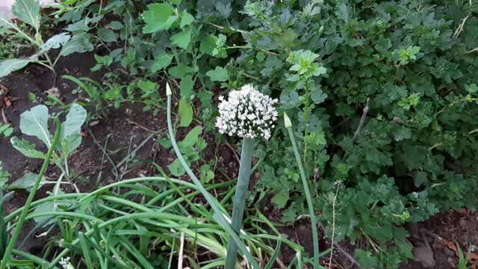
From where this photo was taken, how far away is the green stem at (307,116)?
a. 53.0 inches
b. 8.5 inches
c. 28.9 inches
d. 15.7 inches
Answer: c
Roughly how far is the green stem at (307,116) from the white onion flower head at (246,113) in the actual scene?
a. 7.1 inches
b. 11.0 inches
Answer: a
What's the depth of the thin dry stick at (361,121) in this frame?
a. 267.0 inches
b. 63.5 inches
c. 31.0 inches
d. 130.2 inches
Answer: c
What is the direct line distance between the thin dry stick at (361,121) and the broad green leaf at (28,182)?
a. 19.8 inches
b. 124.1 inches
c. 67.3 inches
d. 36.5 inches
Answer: a
